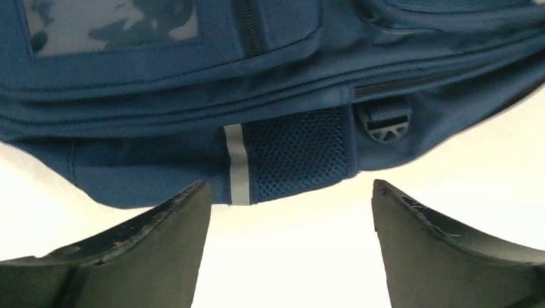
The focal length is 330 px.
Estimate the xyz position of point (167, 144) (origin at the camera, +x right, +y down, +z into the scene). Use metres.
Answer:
(-0.056, -0.006, 0.182)

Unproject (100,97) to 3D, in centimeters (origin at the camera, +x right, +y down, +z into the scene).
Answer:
(-8.2, -2.7, 16.1)

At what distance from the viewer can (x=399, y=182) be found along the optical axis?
0.240 meters

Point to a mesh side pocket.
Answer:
(297, 155)

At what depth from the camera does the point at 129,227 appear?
95 millimetres

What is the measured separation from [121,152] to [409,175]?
0.639 feet

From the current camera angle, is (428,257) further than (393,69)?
No

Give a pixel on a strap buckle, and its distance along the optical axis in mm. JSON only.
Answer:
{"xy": [384, 119], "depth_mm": 184}

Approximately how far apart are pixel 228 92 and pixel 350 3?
73 millimetres

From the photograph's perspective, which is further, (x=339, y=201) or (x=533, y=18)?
(x=339, y=201)

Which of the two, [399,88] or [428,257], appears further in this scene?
[399,88]

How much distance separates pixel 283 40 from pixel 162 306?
117 mm

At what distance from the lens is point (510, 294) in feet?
0.170

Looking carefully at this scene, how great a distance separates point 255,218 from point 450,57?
162mm

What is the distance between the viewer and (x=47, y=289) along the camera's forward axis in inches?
2.13

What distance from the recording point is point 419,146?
195mm

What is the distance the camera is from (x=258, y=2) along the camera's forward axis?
152 mm

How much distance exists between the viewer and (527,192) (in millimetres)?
242

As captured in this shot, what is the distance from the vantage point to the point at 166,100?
163 millimetres
